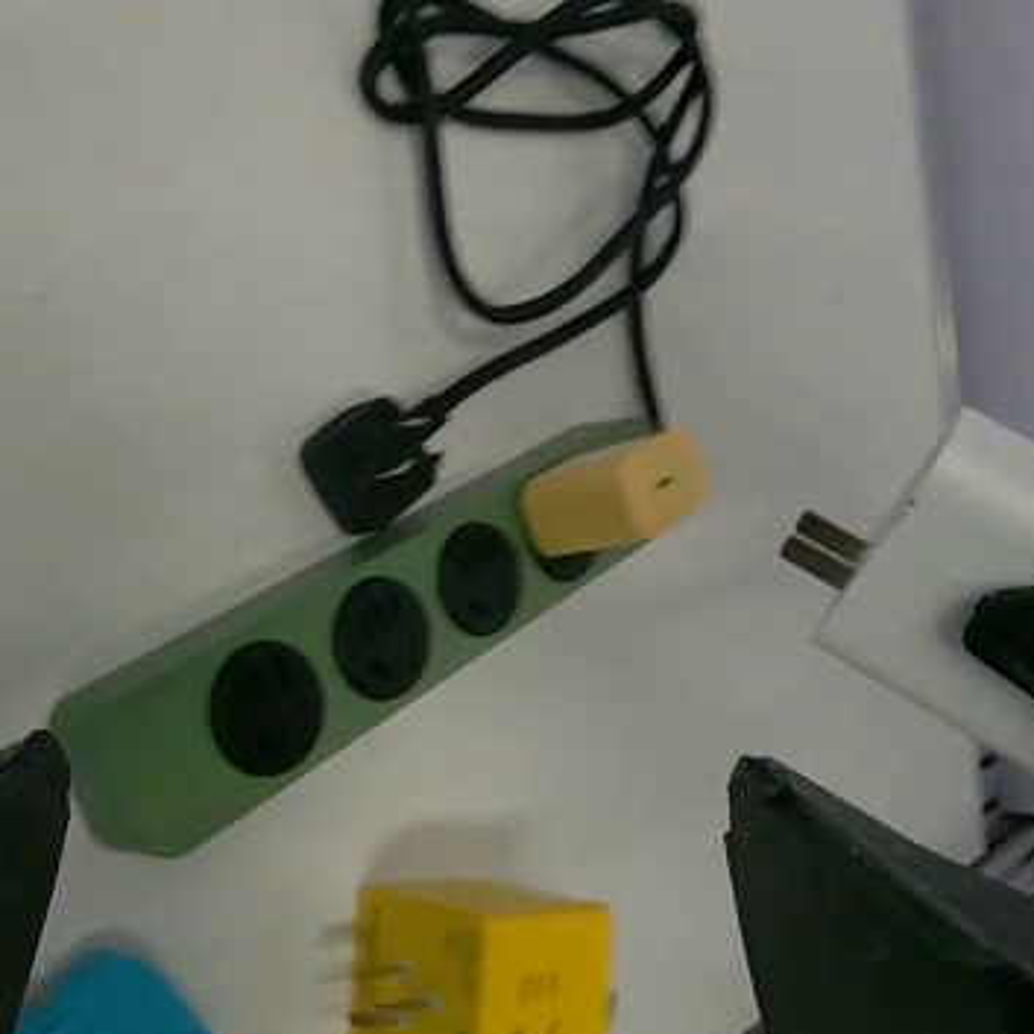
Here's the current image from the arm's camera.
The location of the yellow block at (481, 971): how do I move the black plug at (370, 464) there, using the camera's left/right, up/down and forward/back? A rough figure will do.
Right by 3 cm / down by 15 cm / back by 2 cm
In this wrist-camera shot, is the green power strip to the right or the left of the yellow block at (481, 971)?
Left
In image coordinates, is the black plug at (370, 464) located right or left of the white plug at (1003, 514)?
Left
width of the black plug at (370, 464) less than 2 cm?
No
